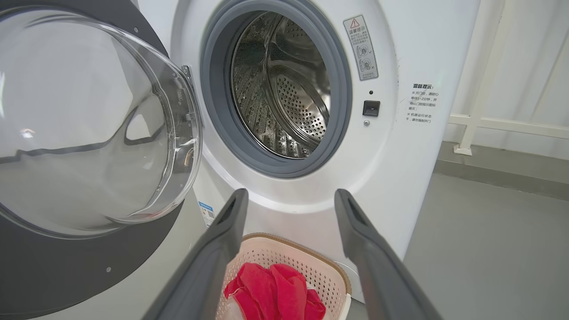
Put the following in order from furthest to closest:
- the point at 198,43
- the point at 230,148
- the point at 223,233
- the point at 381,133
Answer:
the point at 230,148, the point at 198,43, the point at 381,133, the point at 223,233

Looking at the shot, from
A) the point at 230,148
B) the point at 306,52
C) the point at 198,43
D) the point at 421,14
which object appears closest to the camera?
the point at 421,14

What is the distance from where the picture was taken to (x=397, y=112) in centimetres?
29.4

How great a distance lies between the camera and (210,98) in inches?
19.82

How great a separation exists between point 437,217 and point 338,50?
76.8 cm

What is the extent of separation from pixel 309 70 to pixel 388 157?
1.702 feet

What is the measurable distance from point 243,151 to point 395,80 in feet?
1.165

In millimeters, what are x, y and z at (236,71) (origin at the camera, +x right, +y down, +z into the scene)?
(-118, -266, 541)

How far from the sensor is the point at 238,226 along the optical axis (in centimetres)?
9.2

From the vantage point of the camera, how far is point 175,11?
42.0cm

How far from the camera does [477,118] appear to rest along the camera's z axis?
3.159ft

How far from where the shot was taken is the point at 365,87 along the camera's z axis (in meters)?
0.321

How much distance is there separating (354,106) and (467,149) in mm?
1043

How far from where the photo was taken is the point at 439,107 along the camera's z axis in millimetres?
267

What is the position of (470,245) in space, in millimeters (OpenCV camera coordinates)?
(604, 217, 683)

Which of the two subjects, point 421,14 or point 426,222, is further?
point 426,222

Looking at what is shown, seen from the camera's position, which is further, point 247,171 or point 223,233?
point 247,171

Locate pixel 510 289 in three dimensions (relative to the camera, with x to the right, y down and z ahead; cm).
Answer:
(60.6, 29.7, 54.5)

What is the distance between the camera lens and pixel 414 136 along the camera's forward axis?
0.297 m

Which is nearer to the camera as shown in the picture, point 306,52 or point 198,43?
point 198,43

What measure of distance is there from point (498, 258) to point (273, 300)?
694 mm

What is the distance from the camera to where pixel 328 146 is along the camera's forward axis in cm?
39.2

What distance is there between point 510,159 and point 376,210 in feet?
3.606
